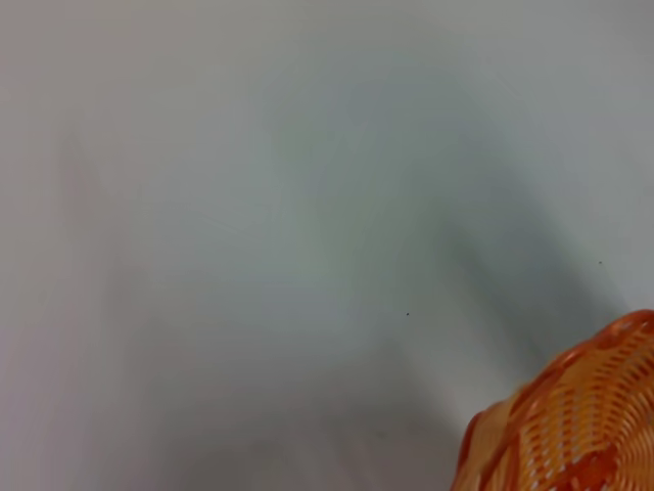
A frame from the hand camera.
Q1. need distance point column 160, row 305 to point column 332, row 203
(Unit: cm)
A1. 10 cm.

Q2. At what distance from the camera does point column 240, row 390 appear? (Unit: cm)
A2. 29 cm.

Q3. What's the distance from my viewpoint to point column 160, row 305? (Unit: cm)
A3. 29 cm.

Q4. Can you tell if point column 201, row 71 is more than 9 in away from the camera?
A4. Yep.

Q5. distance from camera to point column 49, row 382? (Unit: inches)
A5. 11 in.

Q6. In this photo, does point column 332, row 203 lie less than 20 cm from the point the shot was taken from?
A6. Nope.

